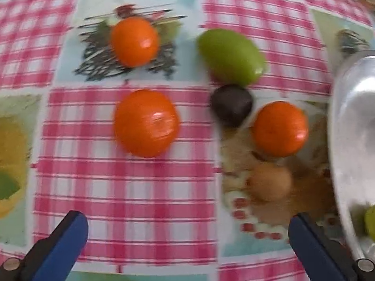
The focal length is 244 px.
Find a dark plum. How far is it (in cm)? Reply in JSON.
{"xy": [231, 105], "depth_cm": 15.5}
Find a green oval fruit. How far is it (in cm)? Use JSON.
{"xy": [231, 56], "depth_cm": 15.7}
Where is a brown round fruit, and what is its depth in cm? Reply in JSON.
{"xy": [271, 181], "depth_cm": 14.0}
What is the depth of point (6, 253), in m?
0.125
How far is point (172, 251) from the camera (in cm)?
14.2
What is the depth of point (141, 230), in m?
0.145
